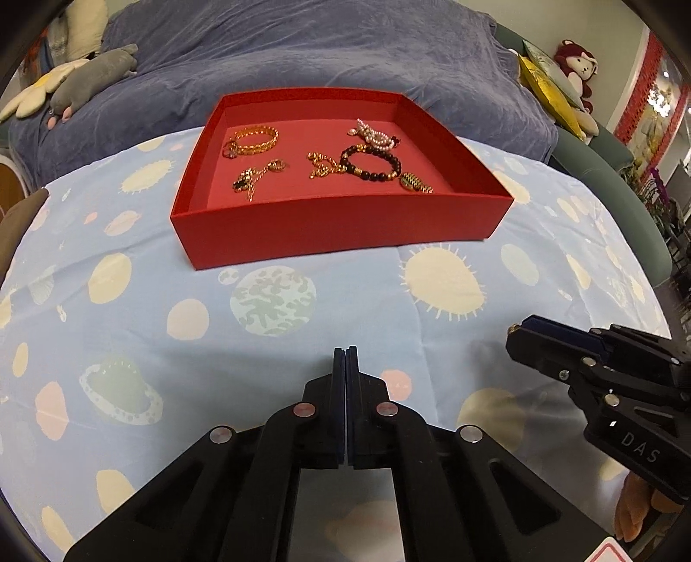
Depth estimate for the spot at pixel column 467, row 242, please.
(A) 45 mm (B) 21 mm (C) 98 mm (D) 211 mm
(D) 211 mm
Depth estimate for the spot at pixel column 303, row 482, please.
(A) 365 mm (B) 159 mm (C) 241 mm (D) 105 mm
(D) 105 mm
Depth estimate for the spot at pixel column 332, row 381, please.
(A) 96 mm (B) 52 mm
(A) 96 mm
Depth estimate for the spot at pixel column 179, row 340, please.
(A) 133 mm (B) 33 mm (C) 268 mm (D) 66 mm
(A) 133 mm
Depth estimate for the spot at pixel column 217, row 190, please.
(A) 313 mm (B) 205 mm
(B) 205 mm
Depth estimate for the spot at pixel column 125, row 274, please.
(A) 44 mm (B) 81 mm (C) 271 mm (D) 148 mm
(D) 148 mm
